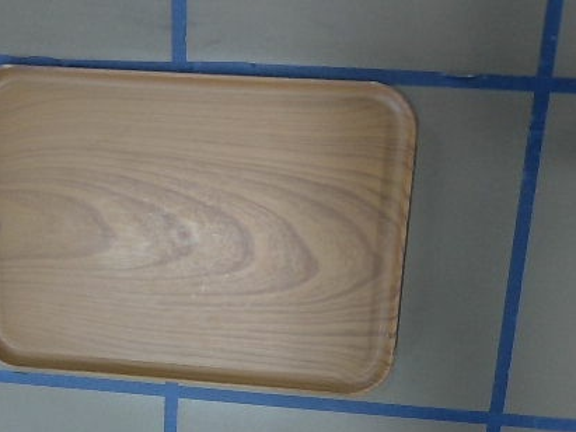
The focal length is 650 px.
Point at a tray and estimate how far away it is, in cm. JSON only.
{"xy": [182, 226], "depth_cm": 46.5}
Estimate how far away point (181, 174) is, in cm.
45.6
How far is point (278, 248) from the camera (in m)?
0.46
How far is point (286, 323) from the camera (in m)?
0.47
